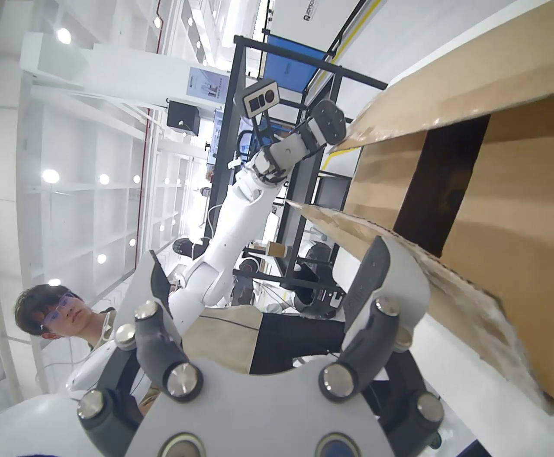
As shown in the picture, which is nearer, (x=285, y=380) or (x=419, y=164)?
(x=285, y=380)

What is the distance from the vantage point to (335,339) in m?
0.955

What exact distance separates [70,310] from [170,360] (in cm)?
91.9

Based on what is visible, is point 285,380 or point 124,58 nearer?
point 285,380

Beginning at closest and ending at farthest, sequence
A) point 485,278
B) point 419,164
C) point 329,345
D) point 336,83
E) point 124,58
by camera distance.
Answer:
point 485,278
point 419,164
point 336,83
point 329,345
point 124,58

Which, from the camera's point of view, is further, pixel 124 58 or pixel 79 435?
pixel 124 58

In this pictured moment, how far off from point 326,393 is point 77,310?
960 millimetres

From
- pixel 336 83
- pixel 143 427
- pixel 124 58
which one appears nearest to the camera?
pixel 143 427

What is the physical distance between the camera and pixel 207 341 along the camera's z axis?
2.573ft

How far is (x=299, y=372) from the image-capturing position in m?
0.061

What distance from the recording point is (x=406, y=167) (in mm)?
242

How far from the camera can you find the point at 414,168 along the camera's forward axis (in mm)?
231

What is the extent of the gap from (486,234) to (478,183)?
45 millimetres

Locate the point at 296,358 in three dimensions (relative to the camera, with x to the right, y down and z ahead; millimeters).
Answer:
(104, 538, 882)

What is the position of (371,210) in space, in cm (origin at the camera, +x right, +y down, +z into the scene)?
(13.9, -2.7, 28.9)

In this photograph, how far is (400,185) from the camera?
246 millimetres

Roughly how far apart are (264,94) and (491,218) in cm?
30.9

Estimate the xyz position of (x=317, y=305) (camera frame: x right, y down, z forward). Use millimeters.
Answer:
(346, 578, 1606)

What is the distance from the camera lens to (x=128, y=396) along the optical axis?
0.218 feet

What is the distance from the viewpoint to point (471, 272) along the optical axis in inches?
5.73

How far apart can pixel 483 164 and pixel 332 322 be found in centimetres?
101.2

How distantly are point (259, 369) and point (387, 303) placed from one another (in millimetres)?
856

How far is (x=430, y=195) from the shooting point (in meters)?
0.241
